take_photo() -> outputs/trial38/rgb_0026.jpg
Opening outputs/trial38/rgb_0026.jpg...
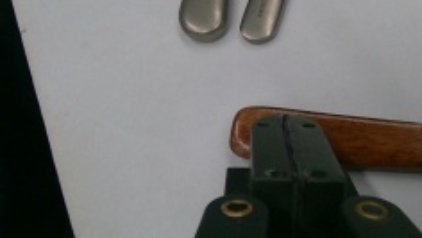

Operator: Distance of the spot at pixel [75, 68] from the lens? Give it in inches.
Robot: about 5.9 inches
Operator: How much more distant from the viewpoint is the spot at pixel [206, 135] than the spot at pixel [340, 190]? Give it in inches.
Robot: about 2.1 inches
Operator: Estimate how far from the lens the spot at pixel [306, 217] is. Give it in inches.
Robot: about 2.8 inches
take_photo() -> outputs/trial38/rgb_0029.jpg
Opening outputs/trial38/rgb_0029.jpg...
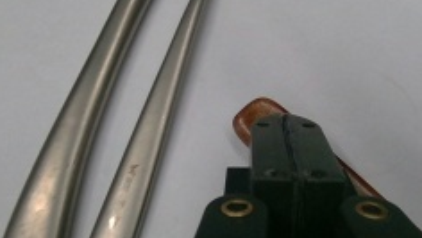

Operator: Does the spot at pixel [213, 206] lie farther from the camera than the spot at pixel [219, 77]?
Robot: no
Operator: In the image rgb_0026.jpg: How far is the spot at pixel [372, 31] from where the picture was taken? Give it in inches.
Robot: about 4.9 inches
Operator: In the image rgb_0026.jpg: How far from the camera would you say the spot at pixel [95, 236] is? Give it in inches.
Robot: about 4.7 inches
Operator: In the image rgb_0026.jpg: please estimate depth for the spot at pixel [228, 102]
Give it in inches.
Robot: about 5.0 inches
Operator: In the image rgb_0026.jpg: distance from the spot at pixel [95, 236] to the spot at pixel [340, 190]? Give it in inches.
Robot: about 3.1 inches
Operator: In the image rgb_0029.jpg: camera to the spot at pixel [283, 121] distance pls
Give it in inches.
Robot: about 3.7 inches
